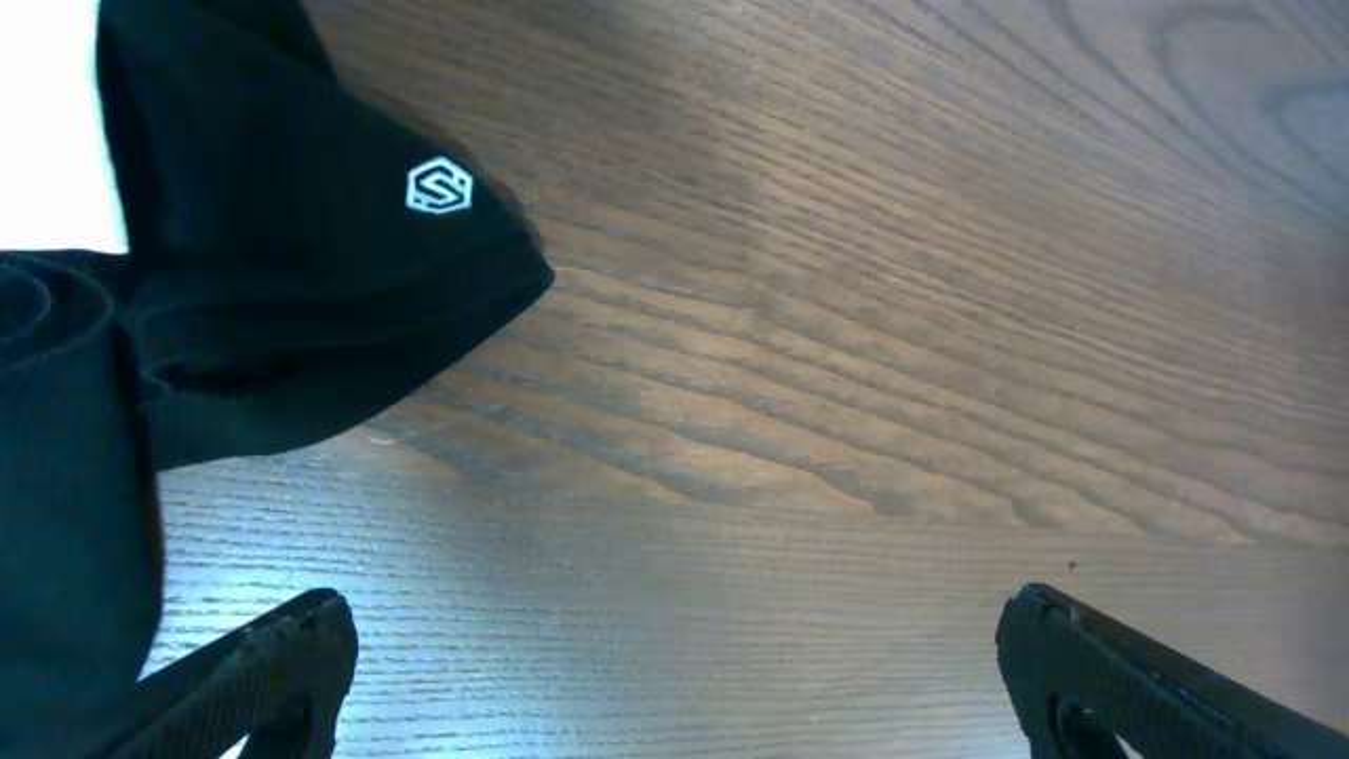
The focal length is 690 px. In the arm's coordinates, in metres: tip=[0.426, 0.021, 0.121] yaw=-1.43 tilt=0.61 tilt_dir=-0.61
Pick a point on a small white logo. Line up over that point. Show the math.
Small white logo: at (439, 186)
Spot straight below the gripper: (496, 476)
Gap right in the image ~ -0.018 m
Gap up in the image ~ 0.084 m
Image right, in the arm's axes = (cos(yaw), sin(yaw)) = (cos(-1.43), sin(-1.43)) = (0.140, -0.990)
Image up, in the arm's axes = (-sin(yaw), cos(yaw)) = (0.990, 0.140)
Move = gap right * image right + gap up * image up = -0.018 * (0.140, -0.990) + 0.084 * (0.990, 0.140) = (0.081, 0.030) m
Goal = tip + move = (0.426, 0.021) + (0.081, 0.030) = (0.507, 0.051) m
Length of the move = sqrt(0.081**2 + 0.030**2) = 0.086 m
Lined up before the move (within 0.02 m)? 0.086 >= 0.02, so no
